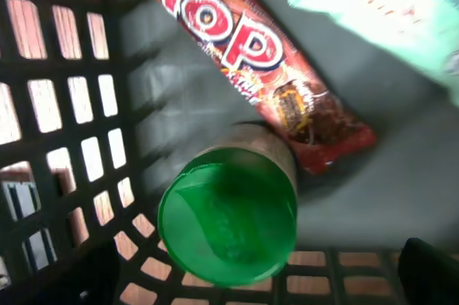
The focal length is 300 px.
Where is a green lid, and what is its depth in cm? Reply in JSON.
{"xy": [228, 216], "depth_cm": 13.5}
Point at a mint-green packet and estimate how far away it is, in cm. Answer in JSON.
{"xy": [418, 27], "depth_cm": 16.2}
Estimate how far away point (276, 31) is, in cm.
17.5
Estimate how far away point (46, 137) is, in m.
0.14
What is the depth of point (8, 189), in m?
0.13
